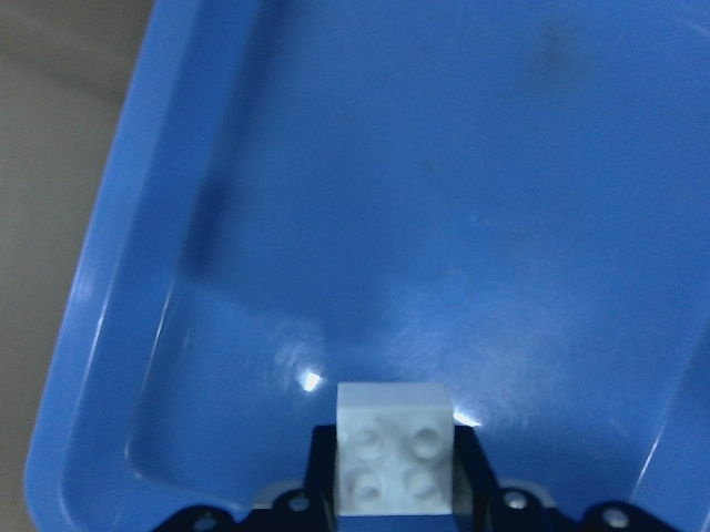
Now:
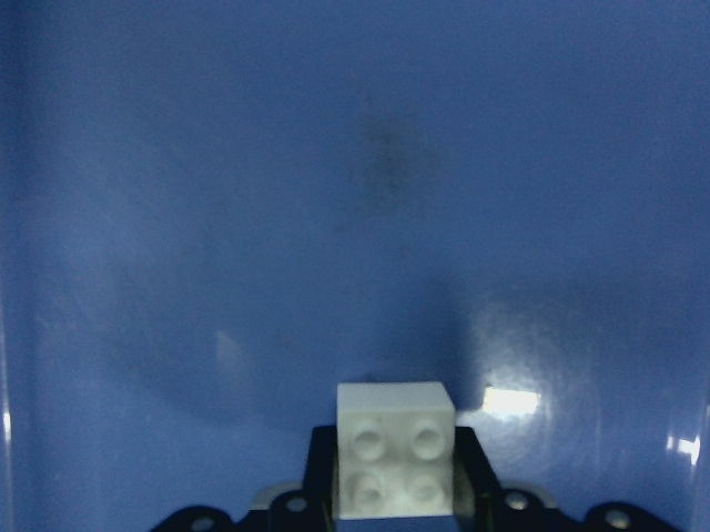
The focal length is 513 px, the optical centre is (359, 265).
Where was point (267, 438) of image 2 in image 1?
[376, 269]
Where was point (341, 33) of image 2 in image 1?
out of view
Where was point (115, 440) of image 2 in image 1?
[268, 244]
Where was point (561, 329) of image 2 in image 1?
[603, 238]
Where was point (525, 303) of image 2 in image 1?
[582, 212]
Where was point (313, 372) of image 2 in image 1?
[420, 227]
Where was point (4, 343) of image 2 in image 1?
[210, 151]
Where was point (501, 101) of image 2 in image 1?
[600, 62]
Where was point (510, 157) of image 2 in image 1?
[597, 103]
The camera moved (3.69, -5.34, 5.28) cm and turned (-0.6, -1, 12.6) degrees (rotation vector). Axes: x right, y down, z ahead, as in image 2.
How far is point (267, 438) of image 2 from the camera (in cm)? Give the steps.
Same point in image 1: (376, 269)
Lens distortion: small
Without the rotation = (376, 269) rotated by (0.6, 1, -12.6) degrees = (385, 259)
Parallax in y = 259 - 438 = -179 px
Pixels from centre = 259 - 265 = -6 px
Depth = (focal length * move down - pixels from centre * move ahead) / parallax = (513 * (-5.34) - (-6) * 5.28) / (-179) = (-2739.42 - (-31.68)) / (-179) = -2707.74 / (-179) = 15.1 cm
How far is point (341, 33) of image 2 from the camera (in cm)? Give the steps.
Same point in image 1: out of view, so can't triangulate
Depth: about 13.5 cm
